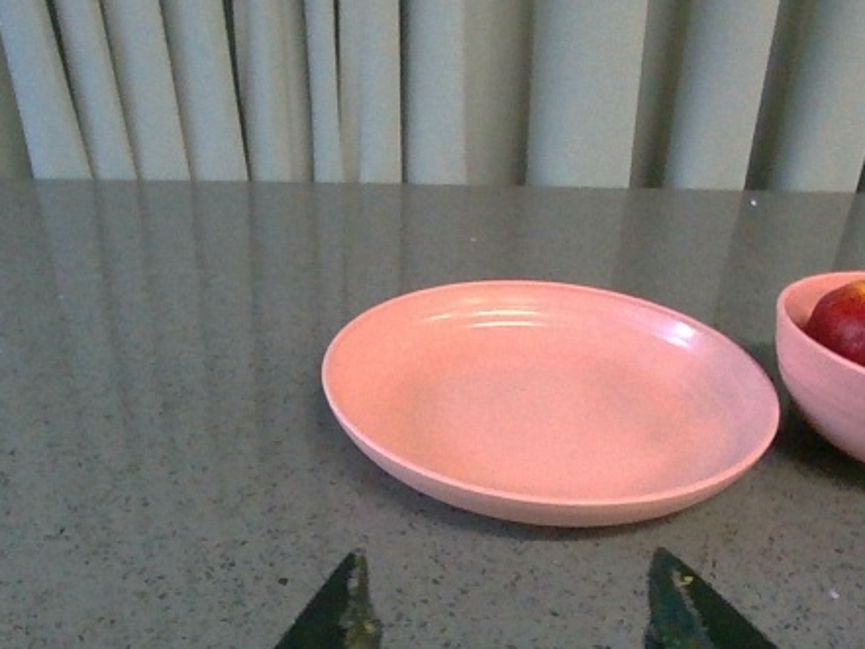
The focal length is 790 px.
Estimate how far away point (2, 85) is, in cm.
69.8
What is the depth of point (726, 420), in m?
0.339
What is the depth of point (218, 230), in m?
0.609
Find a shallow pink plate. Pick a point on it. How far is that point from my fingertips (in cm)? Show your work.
Where the fingertips would meet: pixel (491, 560), depth ≈ 10.2 cm
Shallow pink plate: pixel (526, 402), depth ≈ 36.5 cm
Forward = object depth - fingertip depth = 36.5 - 10.2 = 26.3 cm
Right of the fingertips ≈ 3.9 cm
Down from the fingertips ≈ -1.8 cm
Distance = √(forward² + right² + down²) = √(26.3² + 3.9² + (-1.8)²) = 26.6 cm
